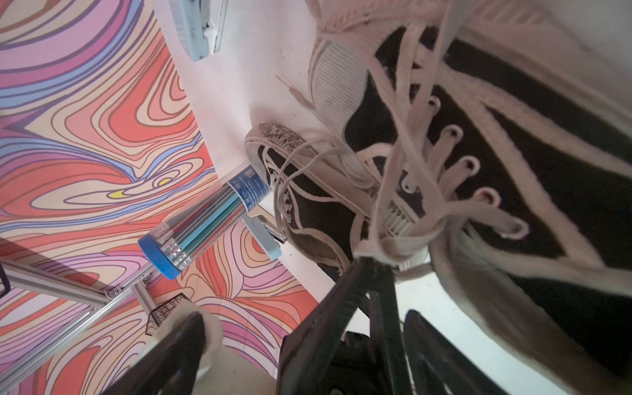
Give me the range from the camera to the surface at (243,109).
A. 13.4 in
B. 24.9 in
A
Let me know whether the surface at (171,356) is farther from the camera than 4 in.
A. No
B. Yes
A
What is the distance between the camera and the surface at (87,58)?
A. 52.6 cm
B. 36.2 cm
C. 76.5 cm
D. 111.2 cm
B
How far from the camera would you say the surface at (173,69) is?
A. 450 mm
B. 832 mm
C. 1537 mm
A
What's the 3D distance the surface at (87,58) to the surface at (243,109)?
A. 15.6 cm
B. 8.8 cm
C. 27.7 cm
C
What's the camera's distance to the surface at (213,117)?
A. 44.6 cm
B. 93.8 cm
A
